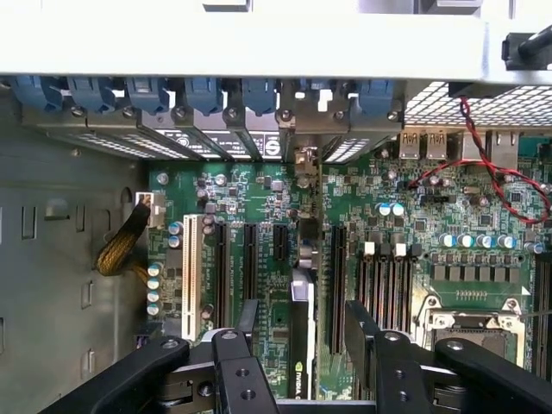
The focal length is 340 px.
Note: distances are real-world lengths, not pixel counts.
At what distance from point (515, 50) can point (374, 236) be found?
16.0 centimetres

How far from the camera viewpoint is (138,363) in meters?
0.092

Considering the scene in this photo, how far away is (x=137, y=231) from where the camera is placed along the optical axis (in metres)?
0.183

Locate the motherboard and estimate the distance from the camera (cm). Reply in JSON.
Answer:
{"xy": [258, 207], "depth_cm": 24.3}

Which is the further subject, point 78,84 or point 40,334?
point 40,334

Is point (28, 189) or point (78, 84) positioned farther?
point (28, 189)

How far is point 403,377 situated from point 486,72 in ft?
0.267

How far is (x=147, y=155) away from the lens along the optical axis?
0.719 ft

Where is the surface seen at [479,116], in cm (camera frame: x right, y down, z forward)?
(10.9, -5.1, 17.9)

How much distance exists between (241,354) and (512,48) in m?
0.110

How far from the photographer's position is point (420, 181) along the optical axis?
23.6cm

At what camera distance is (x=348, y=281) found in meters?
0.242

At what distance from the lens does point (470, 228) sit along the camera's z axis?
238 millimetres

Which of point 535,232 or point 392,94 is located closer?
point 392,94

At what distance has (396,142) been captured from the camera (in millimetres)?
226

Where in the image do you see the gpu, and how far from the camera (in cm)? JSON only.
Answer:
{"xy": [298, 363], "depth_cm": 17.1}

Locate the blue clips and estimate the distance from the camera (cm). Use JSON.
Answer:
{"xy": [205, 95], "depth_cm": 11.8}

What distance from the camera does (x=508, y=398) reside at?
0.083 metres

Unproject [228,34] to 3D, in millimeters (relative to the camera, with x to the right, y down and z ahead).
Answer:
(-12, -46, 88)

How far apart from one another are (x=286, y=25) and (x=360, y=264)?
0.184 meters
